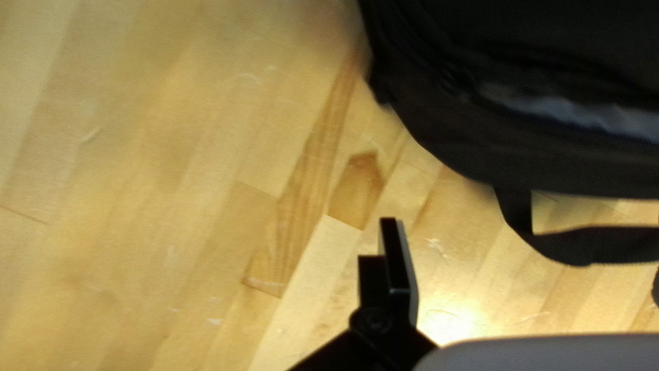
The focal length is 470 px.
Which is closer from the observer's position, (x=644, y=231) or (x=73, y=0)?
(x=73, y=0)

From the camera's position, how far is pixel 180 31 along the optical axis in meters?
0.26

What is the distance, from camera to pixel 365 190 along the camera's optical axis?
0.931 feet

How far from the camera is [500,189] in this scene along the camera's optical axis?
0.28m

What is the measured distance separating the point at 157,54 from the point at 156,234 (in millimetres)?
100

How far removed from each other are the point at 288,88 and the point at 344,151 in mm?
49

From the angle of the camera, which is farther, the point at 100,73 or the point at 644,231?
the point at 644,231

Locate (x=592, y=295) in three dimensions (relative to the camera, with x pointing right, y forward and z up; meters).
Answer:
(0.181, 0.316, -0.076)

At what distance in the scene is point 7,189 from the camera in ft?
0.84

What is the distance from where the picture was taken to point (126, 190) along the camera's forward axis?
266 millimetres

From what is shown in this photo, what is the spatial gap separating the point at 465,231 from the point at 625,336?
0.22 metres

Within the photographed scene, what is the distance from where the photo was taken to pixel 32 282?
0.27 metres

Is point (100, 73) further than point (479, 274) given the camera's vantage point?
No

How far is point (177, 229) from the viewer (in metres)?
0.27

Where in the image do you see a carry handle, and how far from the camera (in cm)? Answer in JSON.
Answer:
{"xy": [597, 250], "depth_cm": 29.9}

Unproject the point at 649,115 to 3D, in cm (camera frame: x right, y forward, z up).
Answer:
(14.2, 20.6, 3.1)

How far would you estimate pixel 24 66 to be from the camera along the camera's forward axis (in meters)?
0.25

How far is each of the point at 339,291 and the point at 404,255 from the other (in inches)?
6.87
